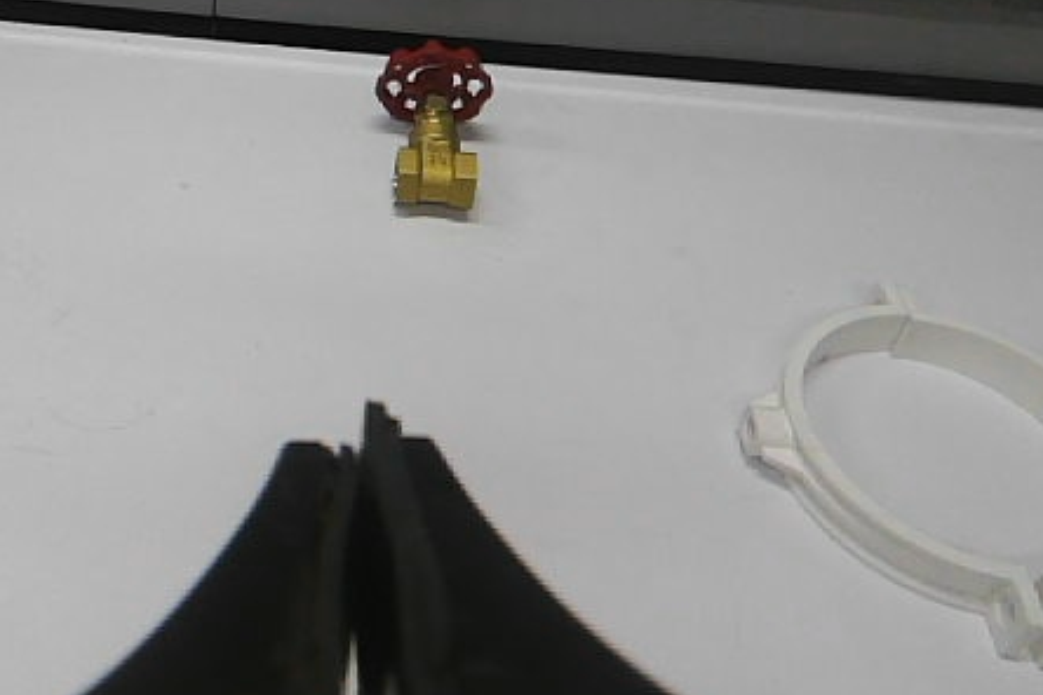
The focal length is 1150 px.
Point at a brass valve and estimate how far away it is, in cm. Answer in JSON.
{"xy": [433, 85], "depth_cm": 51.4}
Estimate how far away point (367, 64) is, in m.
0.57
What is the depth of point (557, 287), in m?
0.47
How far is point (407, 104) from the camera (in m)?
0.53
